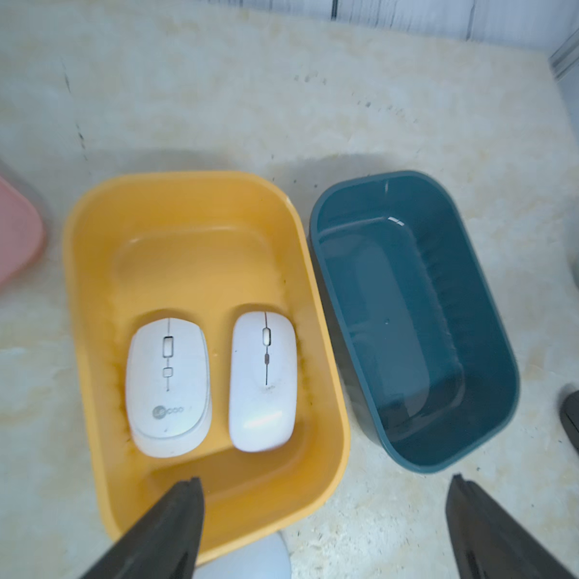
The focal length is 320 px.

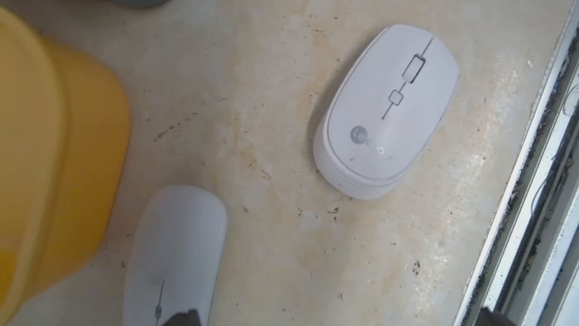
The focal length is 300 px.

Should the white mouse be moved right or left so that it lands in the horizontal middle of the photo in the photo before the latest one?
Right
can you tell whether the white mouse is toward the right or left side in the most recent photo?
Right
